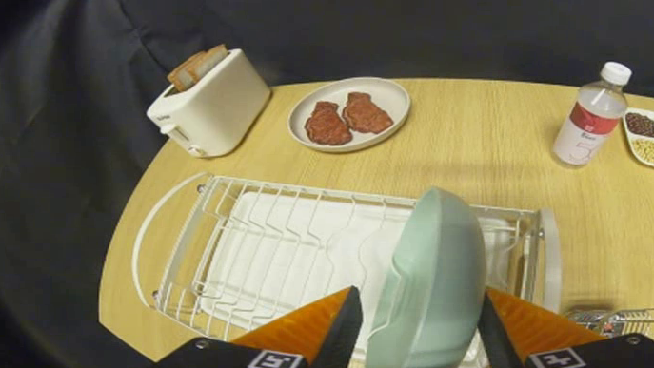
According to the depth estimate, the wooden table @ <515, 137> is 370 millimetres from the camera.
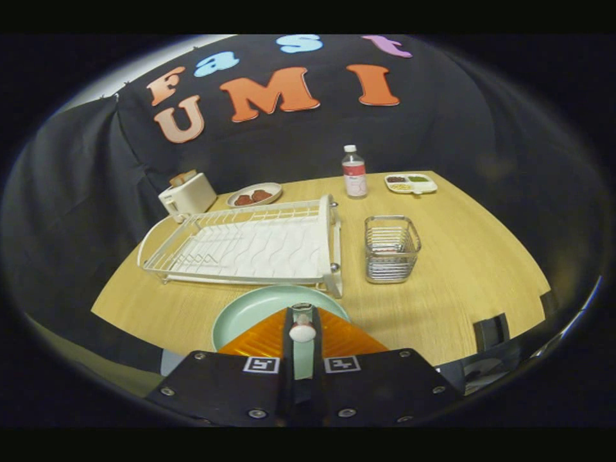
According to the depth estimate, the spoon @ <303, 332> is 100 millimetres from the camera.
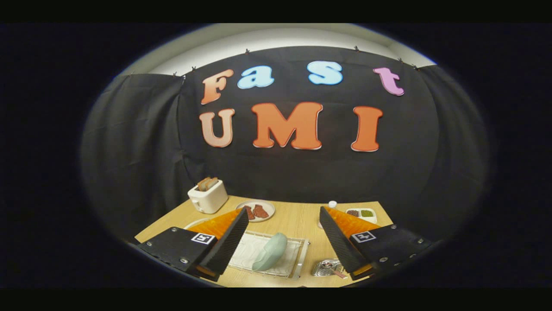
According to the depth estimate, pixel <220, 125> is 787 millimetres from the camera.
